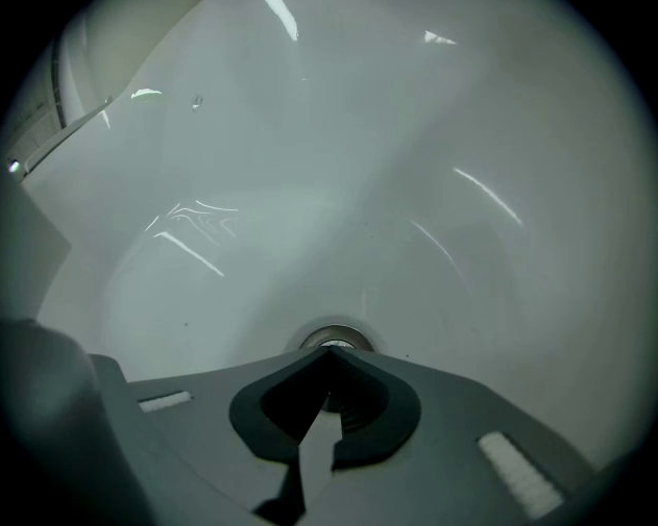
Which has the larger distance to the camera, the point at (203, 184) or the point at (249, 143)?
The point at (203, 184)
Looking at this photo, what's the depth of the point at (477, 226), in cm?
13.6 centimetres
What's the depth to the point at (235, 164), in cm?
21.2 centimetres
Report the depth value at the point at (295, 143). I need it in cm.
17.4 centimetres
